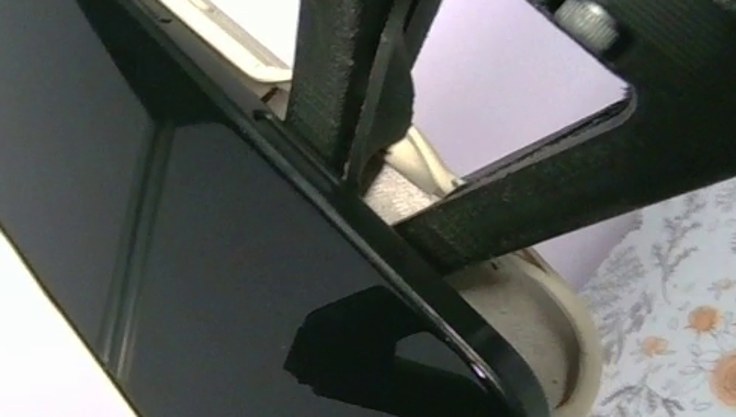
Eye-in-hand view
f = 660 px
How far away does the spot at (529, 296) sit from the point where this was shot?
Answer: 9.8 cm
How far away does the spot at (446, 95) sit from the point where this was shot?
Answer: 49.9 cm
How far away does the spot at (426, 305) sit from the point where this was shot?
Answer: 8.6 cm
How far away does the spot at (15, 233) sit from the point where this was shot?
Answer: 13.7 cm
